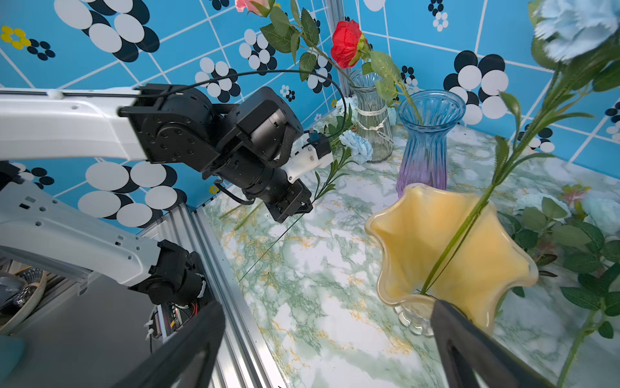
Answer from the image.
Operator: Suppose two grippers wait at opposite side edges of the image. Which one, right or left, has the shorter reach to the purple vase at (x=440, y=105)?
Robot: right
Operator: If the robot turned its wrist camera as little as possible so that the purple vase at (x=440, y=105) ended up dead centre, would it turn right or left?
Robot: right
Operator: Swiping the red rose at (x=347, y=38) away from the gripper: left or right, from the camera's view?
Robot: right
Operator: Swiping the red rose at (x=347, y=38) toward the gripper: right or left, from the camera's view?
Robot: left
